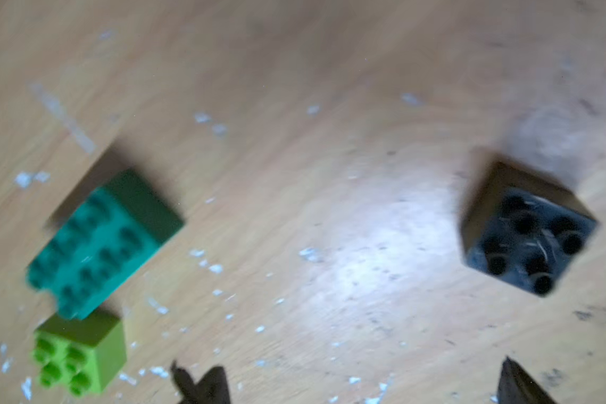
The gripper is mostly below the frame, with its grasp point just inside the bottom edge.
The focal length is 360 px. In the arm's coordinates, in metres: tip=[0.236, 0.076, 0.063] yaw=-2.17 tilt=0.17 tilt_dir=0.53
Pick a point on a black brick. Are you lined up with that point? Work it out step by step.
Black brick: at (529, 233)
Going straight down, the gripper lands at: (379, 255)
Error right in the picture ≈ 0.049 m
Error up in the picture ≈ 0.024 m
Picture right, in the arm's axes = (cos(yaw), sin(yaw)) = (cos(-2.17), sin(-2.17)) = (-0.564, -0.826)
Picture up, in the arm's axes = (-sin(yaw), cos(yaw)) = (0.826, -0.564)
Move = error right · picture right + error up · picture up = 0.049 · (-0.564, -0.826) + 0.024 · (0.826, -0.564) = (-0.008, -0.054) m
Goal = tip + move = (0.236, 0.076) + (-0.008, -0.054) = (0.228, 0.022) m
Length of the move = √((-0.008)² + (-0.054)²) = 0.055 m
Lined up (within 0.02 m)? 0.055 ≥ 0.02, so no
